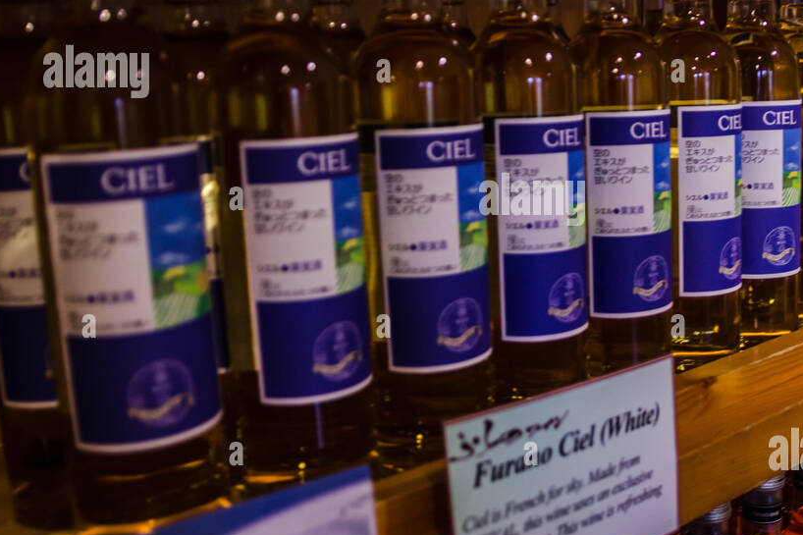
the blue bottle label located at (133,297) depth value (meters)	0.43
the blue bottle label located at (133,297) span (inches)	4
